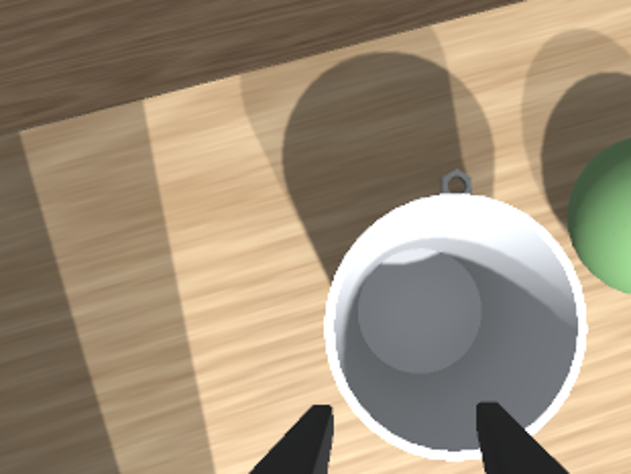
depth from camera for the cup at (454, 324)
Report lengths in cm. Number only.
33.1
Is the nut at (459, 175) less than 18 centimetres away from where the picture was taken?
No.
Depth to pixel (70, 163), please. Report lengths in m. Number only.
0.337
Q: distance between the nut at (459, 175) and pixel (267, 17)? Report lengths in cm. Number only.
72.7
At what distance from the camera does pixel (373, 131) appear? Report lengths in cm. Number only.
33.8
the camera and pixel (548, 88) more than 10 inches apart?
Yes.
